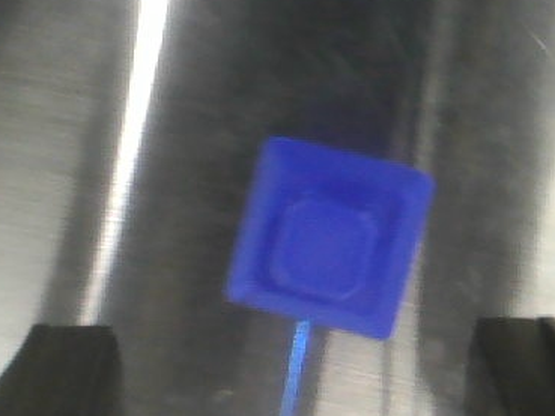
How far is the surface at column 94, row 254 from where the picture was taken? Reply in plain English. The estimated depth of the surface at column 94, row 254 from the camera is 26.1 centimetres.
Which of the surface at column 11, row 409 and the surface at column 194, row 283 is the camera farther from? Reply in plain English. Between the surface at column 11, row 409 and the surface at column 194, row 283, the one lying at greater depth is the surface at column 194, row 283.
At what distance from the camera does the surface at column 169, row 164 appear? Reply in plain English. The surface at column 169, row 164 sits 25.6 centimetres from the camera.
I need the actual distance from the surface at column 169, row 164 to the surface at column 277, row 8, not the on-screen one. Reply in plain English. The estimated distance from the surface at column 277, row 8 to the surface at column 169, row 164 is 6.5 centimetres.
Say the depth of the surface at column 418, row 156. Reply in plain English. The surface at column 418, row 156 appears at a camera distance of 24.9 centimetres.
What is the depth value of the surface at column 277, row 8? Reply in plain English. The camera sees the surface at column 277, row 8 at a depth of 25.1 centimetres.
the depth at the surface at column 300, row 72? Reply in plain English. Measured from the camera, the surface at column 300, row 72 is 25.1 centimetres away.
